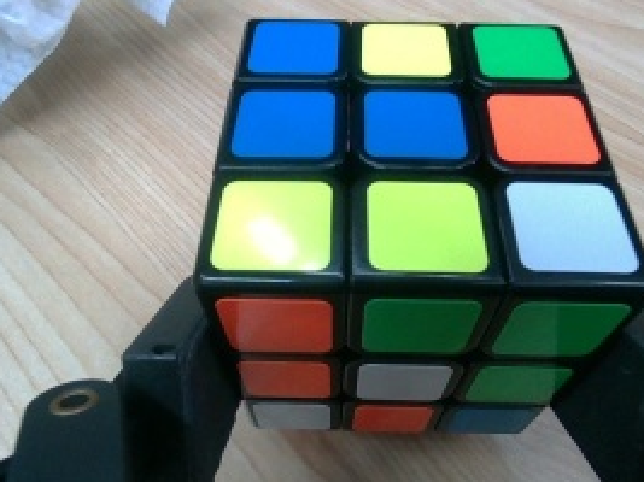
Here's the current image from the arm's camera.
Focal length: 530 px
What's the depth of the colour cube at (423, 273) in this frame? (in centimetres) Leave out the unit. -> 5.6
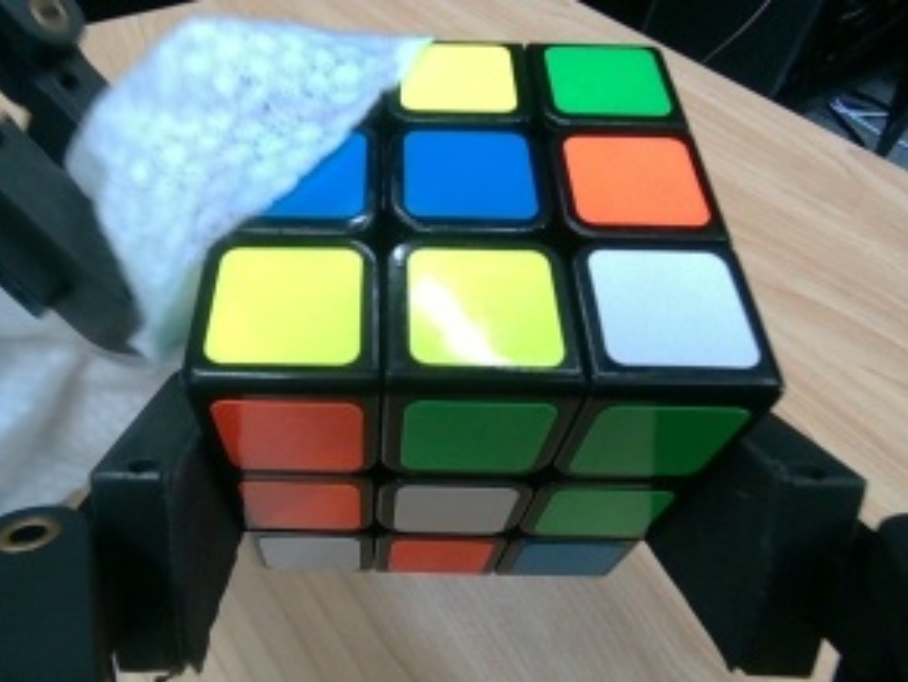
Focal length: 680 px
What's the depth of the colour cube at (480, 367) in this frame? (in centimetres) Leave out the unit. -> 5.6
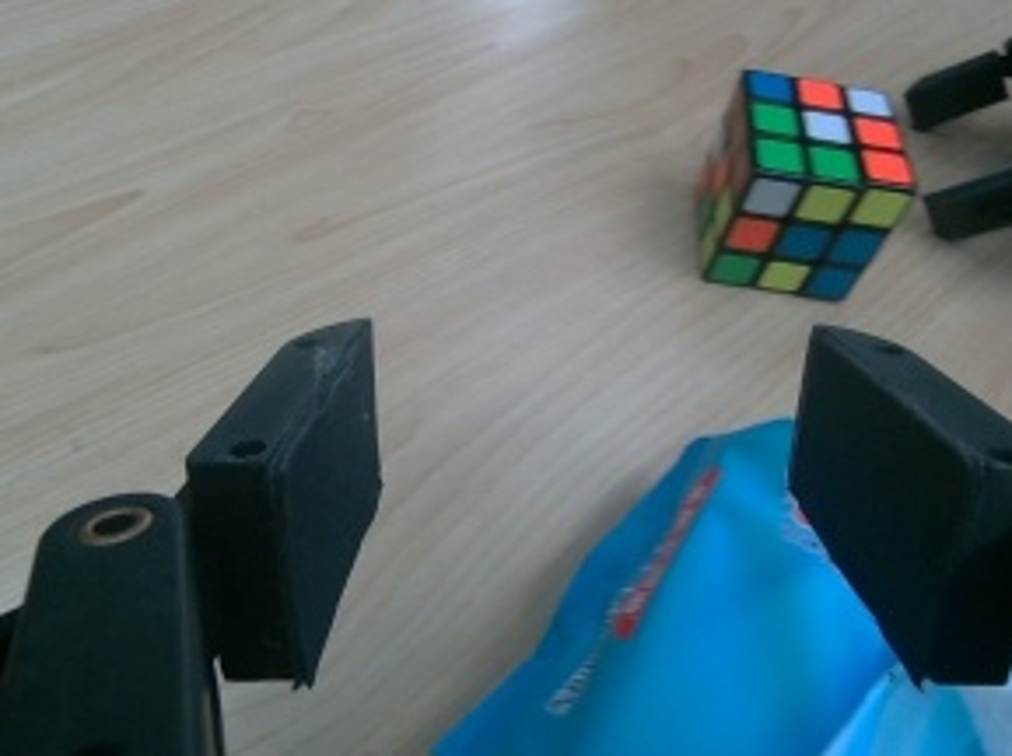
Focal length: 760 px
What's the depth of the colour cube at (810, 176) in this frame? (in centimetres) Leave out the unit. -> 24.6
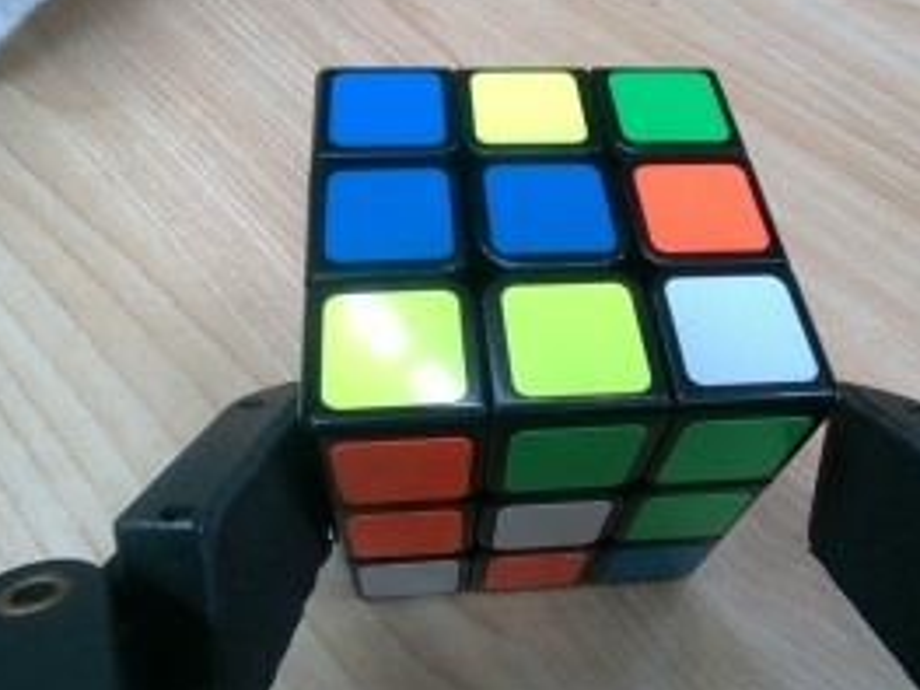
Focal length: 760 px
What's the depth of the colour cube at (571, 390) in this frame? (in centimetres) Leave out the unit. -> 6.7
